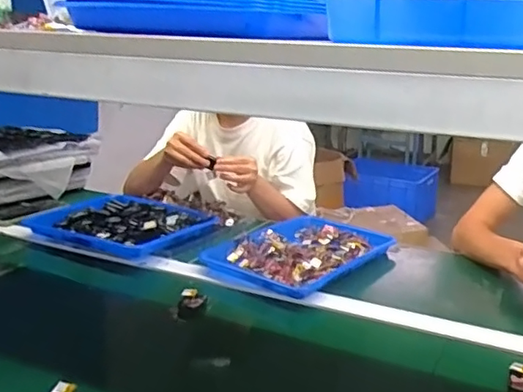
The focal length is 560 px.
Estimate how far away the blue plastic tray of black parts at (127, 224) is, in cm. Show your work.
Endpoints: (27, 216), (195, 240)
Real size ≈ 35.3 cm
Size in pixels = √((195 - 27)² + (240 - 216)²) = 170 px
Depth = focal length · real size / size in pixels = 560 · 35.3 / 170 = 116.3 cm
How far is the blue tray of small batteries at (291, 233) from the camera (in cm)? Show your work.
Endpoints: (198, 259), (394, 239)
Real size ≈ 37.9 cm
Size in pixels = √((394 - 198)² + (259 - 239)²) = 197 px
Depth = focal length · real size / size in pixels = 560 · 37.9 / 197 = 107.7 cm
